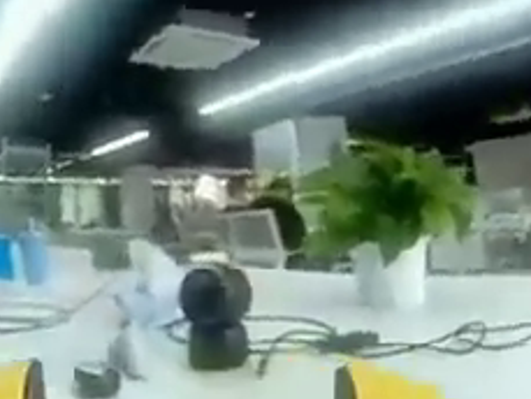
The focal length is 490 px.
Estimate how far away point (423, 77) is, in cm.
462.7
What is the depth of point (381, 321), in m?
0.73
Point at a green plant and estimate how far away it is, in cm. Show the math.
Location: (388, 196)
Edges: (380, 248), (393, 144)
Size in pixels = sqrt((393 - 380)^2 + (248 - 144)^2) = 105 px
Actual size: about 18.7 cm
Distance from the camera = focal length * actual size / size in pixels = 490 * 18.7 / 105 = 87.3 cm
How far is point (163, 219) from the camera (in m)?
5.41
